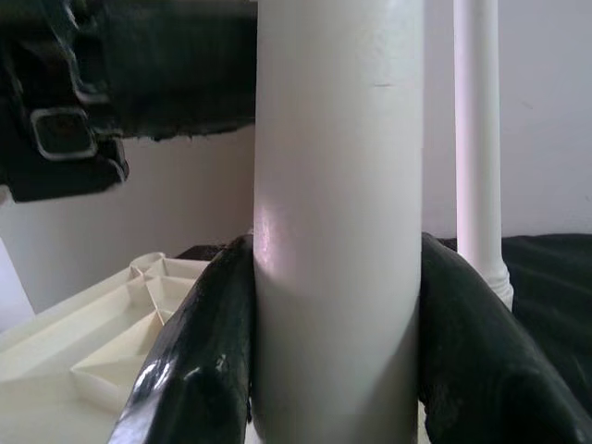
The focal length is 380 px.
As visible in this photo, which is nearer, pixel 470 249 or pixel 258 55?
pixel 258 55

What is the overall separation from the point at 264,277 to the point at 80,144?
56 mm

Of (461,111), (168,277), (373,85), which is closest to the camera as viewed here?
(373,85)

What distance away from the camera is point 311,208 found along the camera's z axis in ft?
0.215

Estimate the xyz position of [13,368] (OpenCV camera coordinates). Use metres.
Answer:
(-0.254, 0.139, 0.335)

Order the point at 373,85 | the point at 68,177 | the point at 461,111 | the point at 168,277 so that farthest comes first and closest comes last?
the point at 168,277 > the point at 461,111 > the point at 68,177 > the point at 373,85

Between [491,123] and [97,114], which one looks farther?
[491,123]

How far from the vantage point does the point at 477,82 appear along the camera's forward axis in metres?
0.261

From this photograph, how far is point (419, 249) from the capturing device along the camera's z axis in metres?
0.072

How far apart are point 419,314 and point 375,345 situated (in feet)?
0.036

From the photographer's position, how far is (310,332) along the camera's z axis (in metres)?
0.066

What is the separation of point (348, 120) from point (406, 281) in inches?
1.22

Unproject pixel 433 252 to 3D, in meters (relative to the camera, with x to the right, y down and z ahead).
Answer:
(0.028, 0.008, 0.074)

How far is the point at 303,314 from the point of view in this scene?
2.61 inches

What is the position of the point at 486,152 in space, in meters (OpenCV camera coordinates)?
(0.141, -0.046, 0.273)

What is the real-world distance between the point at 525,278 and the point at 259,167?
1.278ft

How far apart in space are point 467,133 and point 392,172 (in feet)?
0.777

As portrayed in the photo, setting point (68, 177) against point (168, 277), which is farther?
point (168, 277)

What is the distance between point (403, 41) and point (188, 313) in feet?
0.198

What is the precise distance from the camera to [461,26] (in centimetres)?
25.5

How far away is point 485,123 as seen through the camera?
0.878 ft

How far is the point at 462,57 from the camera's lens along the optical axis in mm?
259

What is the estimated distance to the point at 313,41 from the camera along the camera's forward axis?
0.208 feet
